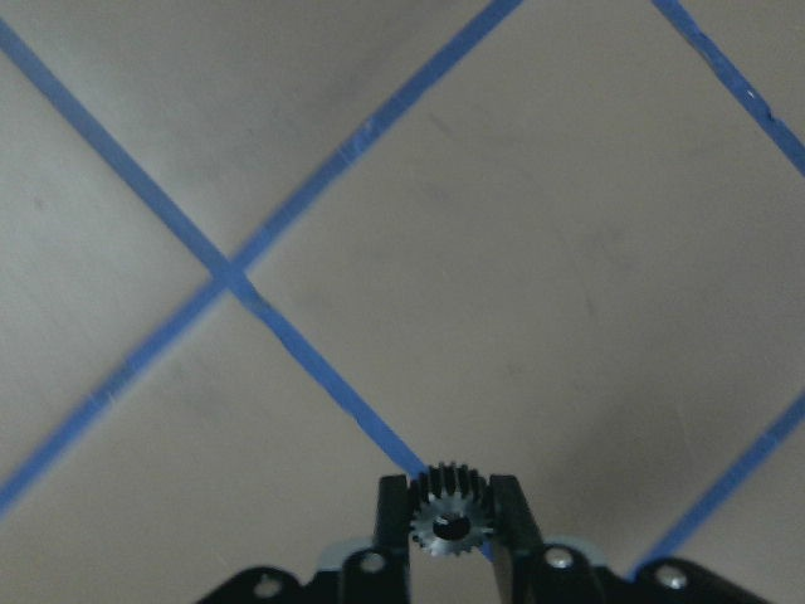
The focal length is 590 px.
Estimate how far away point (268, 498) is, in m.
0.280
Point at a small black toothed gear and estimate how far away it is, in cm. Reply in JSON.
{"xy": [450, 521], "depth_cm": 13.8}
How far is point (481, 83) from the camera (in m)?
0.278
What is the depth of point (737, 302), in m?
0.285
